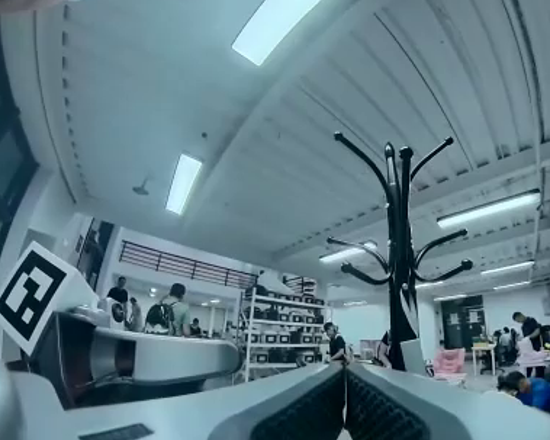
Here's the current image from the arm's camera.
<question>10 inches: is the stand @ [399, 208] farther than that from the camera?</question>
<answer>Yes</answer>
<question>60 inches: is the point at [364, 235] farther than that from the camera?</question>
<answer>Yes</answer>
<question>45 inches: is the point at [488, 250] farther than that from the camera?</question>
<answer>Yes</answer>
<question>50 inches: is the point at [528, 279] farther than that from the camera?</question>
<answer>Yes</answer>
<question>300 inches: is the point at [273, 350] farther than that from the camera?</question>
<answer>No</answer>
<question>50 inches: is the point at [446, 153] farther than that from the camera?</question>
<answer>Yes</answer>
